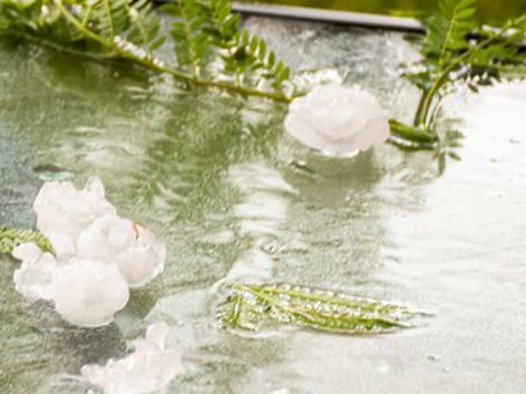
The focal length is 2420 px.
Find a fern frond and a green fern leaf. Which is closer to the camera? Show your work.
Fern frond: at (141, 25), depth: about 116.1 cm
Green fern leaf: at (307, 309), depth: about 95.3 cm
Compare the depths: 95.3 < 116.1
Closer to the camera: green fern leaf
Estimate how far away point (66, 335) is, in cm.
93.9
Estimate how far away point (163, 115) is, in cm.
112.0
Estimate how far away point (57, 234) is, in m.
0.984
